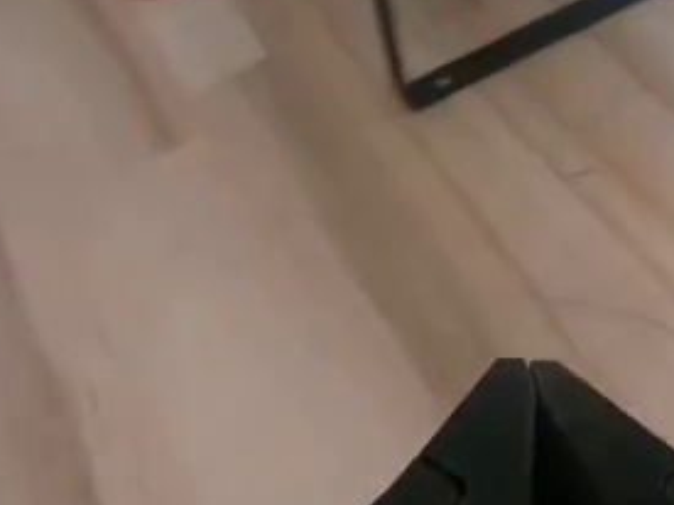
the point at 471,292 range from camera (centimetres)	28.2
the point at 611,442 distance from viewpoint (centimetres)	7.5
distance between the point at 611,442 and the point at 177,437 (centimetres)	22.2
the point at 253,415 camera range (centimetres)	27.6
